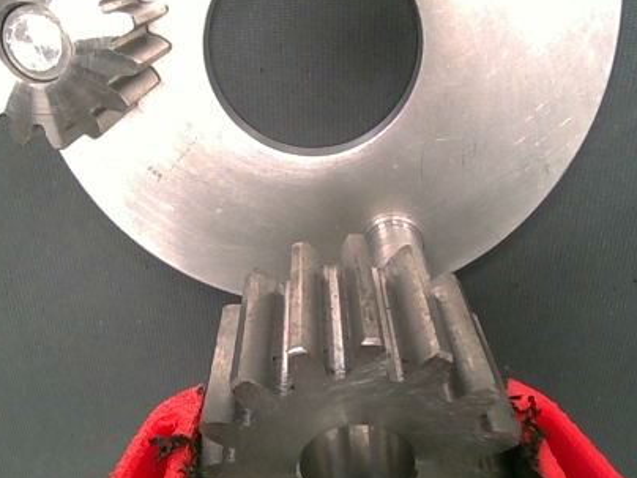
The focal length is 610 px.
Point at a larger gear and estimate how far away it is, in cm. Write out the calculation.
Location: (360, 417)
Opposite edges: (202, 421), (497, 372)
Size in pixels = √((497 - 202)² + (421 - 372)²) = 299 px
Actual size ≈ 3.7 cm
Distance = focal length · actual size / size in pixels = 610 · 3.7 / 299 = 7.5 cm
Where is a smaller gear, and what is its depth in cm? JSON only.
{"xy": [49, 35], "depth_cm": 11.5}
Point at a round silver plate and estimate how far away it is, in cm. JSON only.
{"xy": [522, 14], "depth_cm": 13.3}
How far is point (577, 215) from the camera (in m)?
0.16
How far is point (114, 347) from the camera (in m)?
0.19
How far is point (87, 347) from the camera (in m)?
0.19
